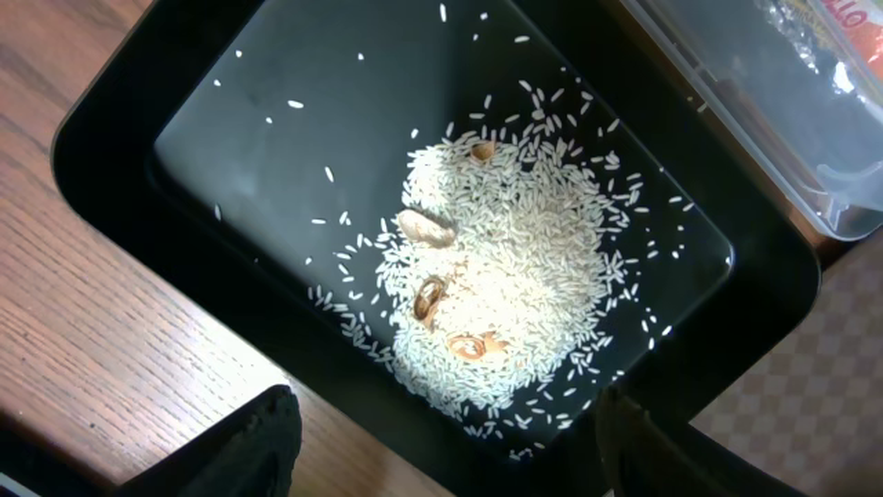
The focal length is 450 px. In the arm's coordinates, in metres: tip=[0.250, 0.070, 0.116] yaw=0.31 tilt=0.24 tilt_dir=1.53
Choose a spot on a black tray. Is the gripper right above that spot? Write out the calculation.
Black tray: pixel (145, 193)
Going straight down, the gripper lands at: (421, 261)
Error right in the image ≈ -0.123 m
Error up in the image ≈ 0.032 m
Image right, in the arm's axes = (cos(yaw), sin(yaw)) = (cos(0.31), sin(0.31)) = (0.952, 0.305)
Image up, in the arm's axes = (-sin(yaw), cos(yaw)) = (-0.305, 0.952)
Move = error right * image right + error up * image up = -0.123 * (0.952, 0.305) + 0.032 * (-0.305, 0.952) = (-0.127, -0.007) m
Target = tip + move = (0.250, 0.070) + (-0.127, -0.007) = (0.123, 0.063) m
Length of the move = sqrt((-0.127)^2 + (-0.007)^2) = 0.127 m
Lined up (within 0.02 m)? 0.127 >= 0.02, so no
